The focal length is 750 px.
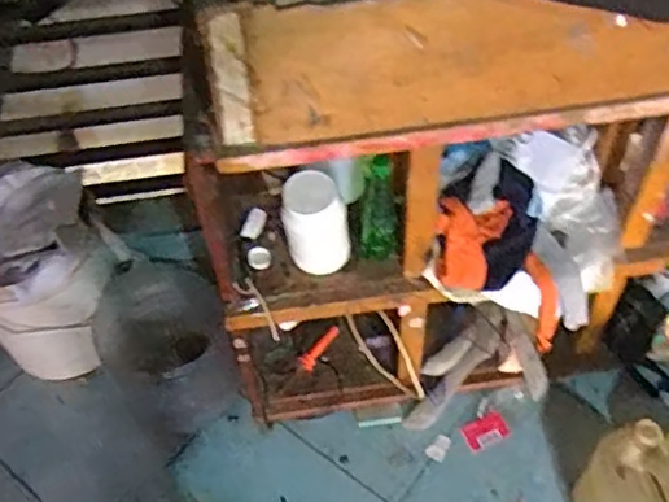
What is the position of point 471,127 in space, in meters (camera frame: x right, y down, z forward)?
(0.169, -0.152, 0.931)

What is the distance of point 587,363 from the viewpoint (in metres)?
1.55

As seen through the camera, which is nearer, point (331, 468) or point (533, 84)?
point (533, 84)

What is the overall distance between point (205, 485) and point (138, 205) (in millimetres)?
618

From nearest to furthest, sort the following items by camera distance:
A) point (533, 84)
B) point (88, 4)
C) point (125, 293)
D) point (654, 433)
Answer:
point (533, 84)
point (654, 433)
point (88, 4)
point (125, 293)

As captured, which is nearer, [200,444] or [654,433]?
[654,433]

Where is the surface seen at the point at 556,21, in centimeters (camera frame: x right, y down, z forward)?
(24.3, -25.1, 82.1)

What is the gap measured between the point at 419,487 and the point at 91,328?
0.71m

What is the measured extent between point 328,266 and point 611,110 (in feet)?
1.62

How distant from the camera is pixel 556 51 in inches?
33.59

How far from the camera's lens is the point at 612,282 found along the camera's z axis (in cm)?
126.1

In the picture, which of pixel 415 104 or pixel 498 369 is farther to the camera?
pixel 498 369

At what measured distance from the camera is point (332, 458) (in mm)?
1481

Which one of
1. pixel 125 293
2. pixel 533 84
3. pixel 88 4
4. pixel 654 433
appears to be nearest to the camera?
pixel 533 84

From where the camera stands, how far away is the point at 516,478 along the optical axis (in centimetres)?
143.5

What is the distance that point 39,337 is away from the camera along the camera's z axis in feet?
4.73

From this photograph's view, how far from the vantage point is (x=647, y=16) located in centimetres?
82.7

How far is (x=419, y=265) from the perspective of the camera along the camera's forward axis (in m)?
1.20

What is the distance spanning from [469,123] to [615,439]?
613mm

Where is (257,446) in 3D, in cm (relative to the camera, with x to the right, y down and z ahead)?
(-15.2, 38.3, 148.9)

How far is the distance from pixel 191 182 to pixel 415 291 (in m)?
0.41

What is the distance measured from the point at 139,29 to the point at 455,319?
858 millimetres

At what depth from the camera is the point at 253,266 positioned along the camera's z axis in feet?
4.05
